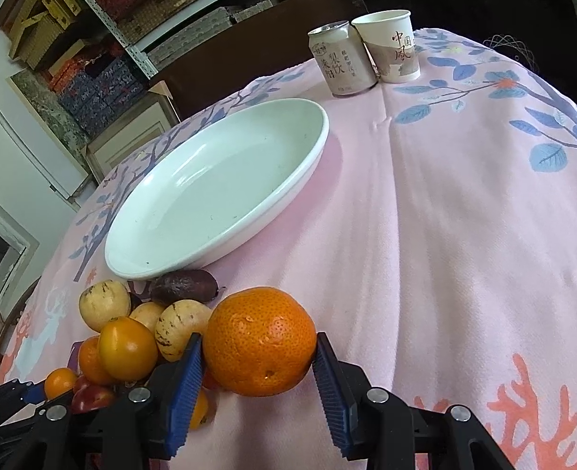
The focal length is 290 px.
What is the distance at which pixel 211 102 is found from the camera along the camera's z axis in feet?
3.630

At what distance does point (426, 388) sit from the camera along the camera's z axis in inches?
3.97

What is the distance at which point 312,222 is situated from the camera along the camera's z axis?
203 millimetres

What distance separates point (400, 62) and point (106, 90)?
4.815 ft

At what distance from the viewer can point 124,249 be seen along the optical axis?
10.39 inches

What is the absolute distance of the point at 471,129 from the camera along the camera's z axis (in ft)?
0.603

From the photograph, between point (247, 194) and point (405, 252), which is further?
point (247, 194)

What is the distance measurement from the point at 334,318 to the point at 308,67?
474 millimetres

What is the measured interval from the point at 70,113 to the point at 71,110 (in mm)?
30

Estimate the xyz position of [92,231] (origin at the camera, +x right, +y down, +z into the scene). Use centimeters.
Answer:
(-34.8, -1.4, 43.3)

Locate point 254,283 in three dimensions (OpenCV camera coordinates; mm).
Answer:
(-22, 32, 188)

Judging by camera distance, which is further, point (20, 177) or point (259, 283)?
point (20, 177)

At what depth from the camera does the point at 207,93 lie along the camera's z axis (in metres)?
1.082

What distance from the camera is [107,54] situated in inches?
43.72

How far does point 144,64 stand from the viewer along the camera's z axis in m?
1.016

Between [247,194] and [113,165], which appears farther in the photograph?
[113,165]

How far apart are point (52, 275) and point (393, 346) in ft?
1.775
